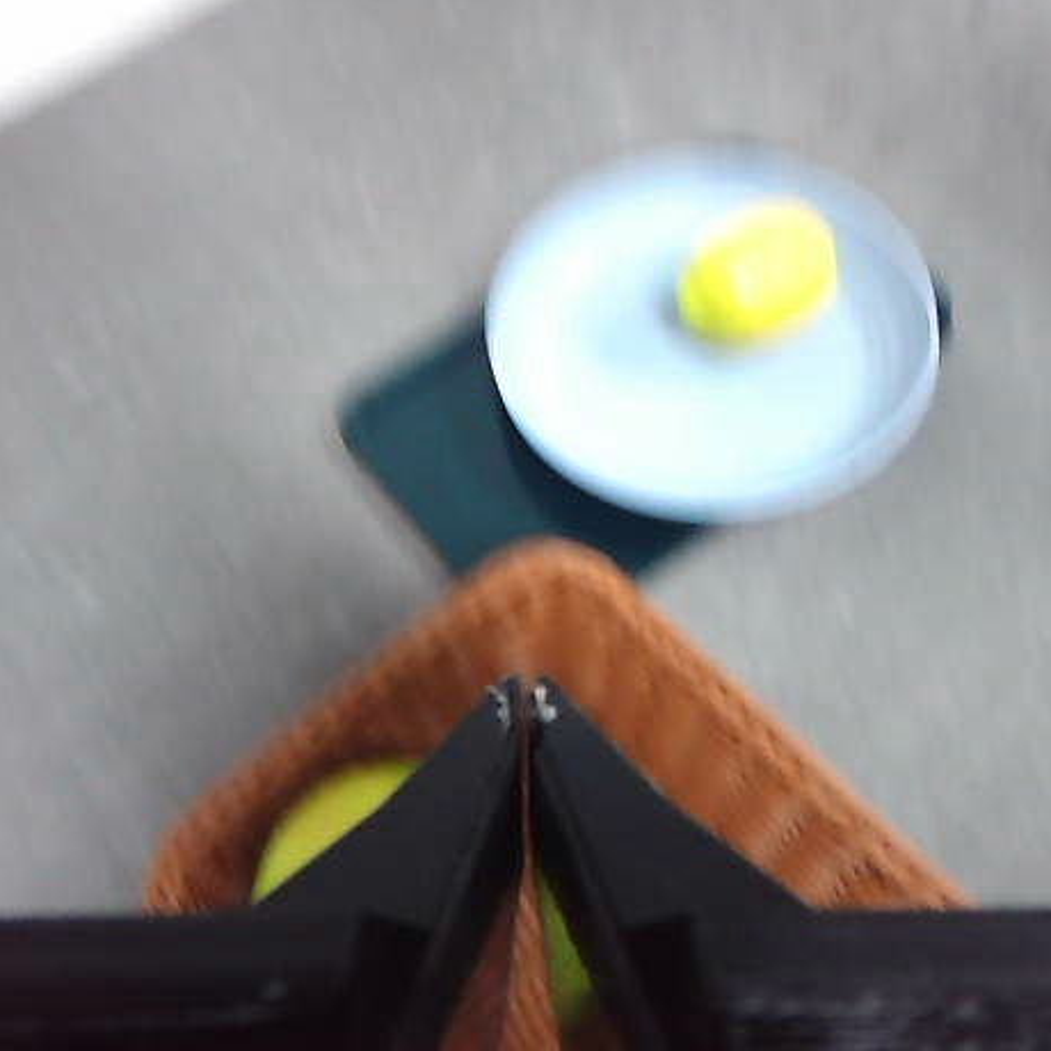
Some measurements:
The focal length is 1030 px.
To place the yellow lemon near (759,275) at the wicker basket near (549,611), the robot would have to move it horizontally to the left in the image.
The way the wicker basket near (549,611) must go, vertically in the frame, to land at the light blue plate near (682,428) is up.
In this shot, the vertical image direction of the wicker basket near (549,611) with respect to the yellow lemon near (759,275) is down.
